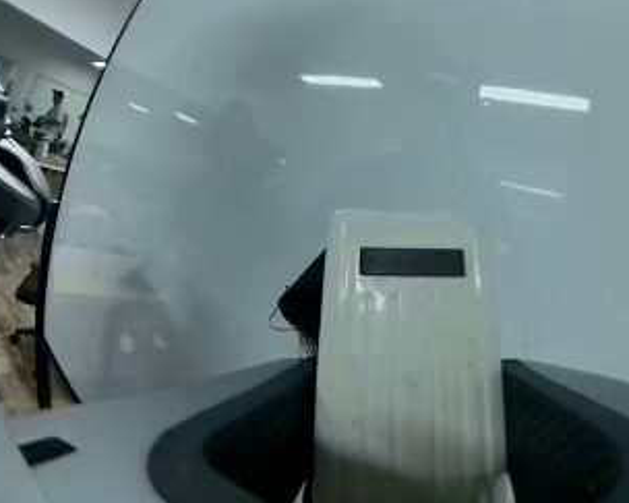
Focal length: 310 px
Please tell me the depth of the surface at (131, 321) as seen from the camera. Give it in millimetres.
The depth is 437 millimetres.
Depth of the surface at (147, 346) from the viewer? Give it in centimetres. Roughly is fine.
Roughly 41 centimetres from the viewpoint.
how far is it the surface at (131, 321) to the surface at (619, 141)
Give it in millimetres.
Looks like 584 millimetres.
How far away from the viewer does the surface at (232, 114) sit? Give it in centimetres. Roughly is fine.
Its depth is about 35 centimetres.
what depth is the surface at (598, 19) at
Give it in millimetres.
I'd say 144 millimetres.
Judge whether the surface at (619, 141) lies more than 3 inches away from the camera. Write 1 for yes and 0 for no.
1
